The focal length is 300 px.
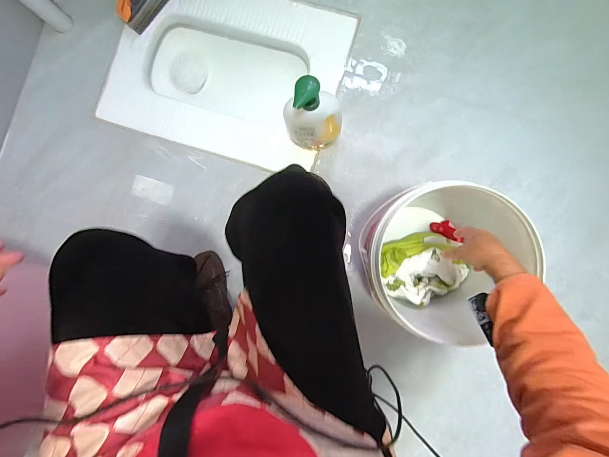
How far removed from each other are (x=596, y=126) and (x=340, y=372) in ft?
2.85

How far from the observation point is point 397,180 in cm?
76.5

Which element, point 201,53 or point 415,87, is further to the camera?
point 201,53

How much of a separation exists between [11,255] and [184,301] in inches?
12.10

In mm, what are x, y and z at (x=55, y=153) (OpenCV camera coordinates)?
(-693, -211, 839)

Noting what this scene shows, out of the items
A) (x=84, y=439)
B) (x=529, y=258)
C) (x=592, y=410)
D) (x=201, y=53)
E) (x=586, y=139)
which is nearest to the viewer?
(x=592, y=410)

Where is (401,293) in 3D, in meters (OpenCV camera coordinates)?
(0.214, 0.142, 0.669)

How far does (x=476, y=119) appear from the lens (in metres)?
0.76

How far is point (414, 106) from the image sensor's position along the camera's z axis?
774 mm

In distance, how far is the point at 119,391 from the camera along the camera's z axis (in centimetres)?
34.8

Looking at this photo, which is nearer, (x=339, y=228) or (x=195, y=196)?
(x=339, y=228)

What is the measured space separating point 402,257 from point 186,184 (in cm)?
57.5

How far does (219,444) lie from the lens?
0.31m

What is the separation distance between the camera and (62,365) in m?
0.34

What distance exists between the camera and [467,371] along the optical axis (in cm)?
74.7

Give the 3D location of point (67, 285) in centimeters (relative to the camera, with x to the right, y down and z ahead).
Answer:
(-29.0, 6.9, 37.5)

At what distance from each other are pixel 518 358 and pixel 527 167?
0.60m

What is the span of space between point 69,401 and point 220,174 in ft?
1.82

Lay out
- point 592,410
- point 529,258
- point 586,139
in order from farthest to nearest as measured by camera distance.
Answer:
point 586,139, point 529,258, point 592,410

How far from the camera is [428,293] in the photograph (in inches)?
25.78

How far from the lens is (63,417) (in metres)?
0.35

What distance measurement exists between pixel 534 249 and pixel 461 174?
31.0 cm

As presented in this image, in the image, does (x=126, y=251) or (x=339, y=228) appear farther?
(x=126, y=251)
